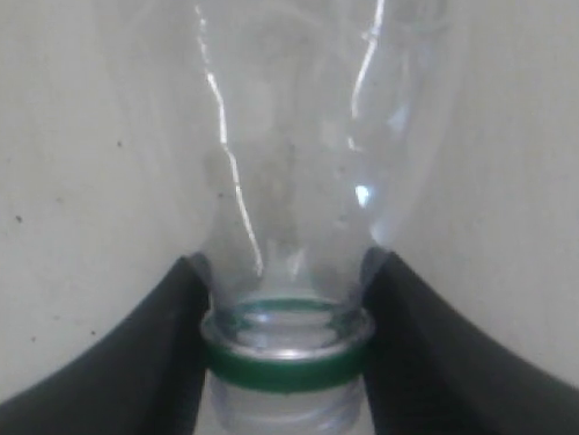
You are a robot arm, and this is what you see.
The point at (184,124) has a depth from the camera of 5.6 in.
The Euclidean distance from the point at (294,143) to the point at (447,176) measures 1.5 in.
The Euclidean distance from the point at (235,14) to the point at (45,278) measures 3.2 in.
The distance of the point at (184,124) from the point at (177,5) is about 1.2 in.
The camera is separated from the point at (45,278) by 5.6 in.
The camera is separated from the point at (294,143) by 5.5 in.
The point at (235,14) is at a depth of 5.5 in.
